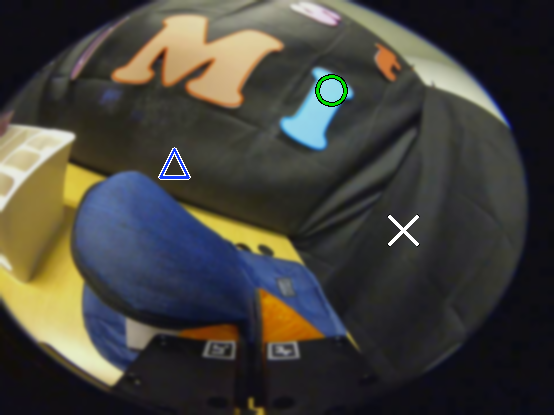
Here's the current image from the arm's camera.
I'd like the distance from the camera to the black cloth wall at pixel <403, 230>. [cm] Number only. 67.8
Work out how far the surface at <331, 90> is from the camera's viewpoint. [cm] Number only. 45.4
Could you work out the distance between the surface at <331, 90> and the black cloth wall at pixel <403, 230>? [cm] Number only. 68.7
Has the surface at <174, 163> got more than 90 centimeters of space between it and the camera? Nope
